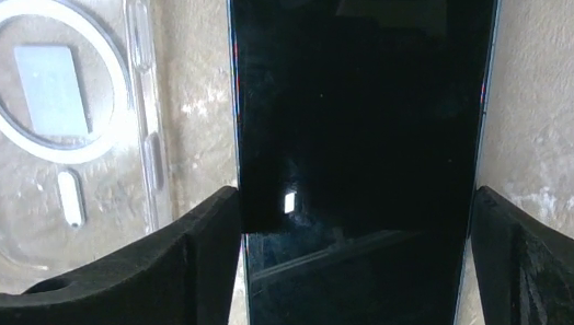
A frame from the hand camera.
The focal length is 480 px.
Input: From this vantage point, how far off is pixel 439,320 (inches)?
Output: About 6 inches.
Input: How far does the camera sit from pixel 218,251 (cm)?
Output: It's about 13 centimetres away.
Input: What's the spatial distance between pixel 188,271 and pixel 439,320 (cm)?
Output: Around 9 centimetres.
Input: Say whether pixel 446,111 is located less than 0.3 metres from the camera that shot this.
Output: yes
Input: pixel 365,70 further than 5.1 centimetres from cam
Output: yes
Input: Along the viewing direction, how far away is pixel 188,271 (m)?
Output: Somewhere near 0.10 metres.
